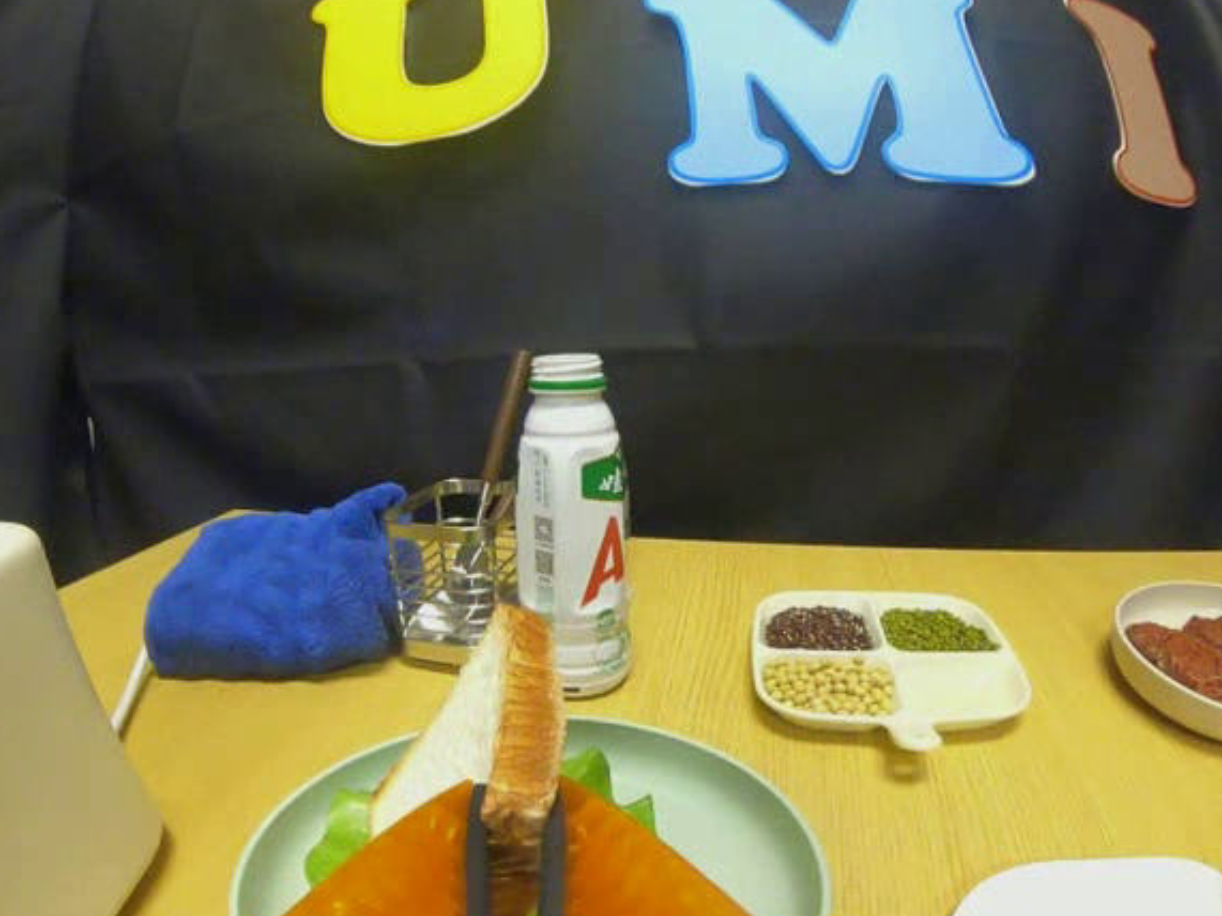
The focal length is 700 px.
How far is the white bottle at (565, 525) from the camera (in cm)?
36.6
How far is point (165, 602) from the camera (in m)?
0.40
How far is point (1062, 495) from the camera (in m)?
0.54
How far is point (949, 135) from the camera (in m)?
0.46
